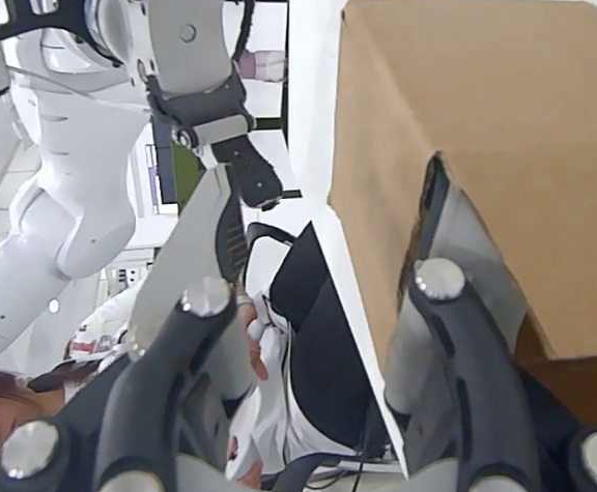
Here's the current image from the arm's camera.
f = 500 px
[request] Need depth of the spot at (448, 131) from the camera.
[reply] 0.093 m.
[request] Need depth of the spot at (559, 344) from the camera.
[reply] 0.074 m.
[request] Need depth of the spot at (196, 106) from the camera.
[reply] 0.230 m.
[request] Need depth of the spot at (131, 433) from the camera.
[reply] 0.071 m.
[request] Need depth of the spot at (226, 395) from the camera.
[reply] 0.091 m.
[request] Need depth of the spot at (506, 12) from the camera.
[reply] 0.126 m.
